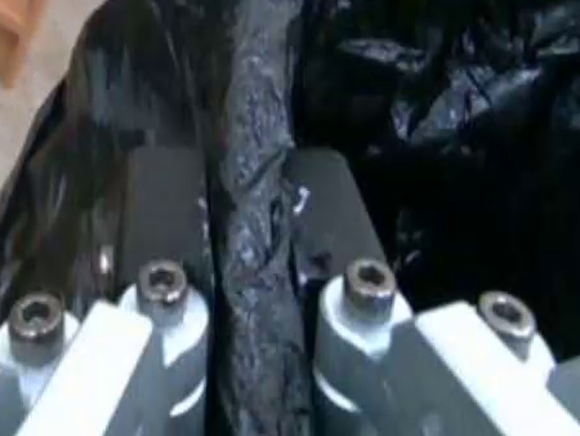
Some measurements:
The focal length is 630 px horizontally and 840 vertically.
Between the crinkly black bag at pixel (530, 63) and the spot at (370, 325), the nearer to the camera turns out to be the spot at (370, 325).
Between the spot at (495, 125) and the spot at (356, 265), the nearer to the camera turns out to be the spot at (356, 265).
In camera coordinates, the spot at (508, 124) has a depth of 8.8 inches.
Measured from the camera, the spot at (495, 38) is 8.2 inches away.
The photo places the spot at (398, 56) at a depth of 7.5 inches.
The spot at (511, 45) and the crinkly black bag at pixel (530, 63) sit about 0.4 inches from each other.
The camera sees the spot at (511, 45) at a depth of 8.3 inches.
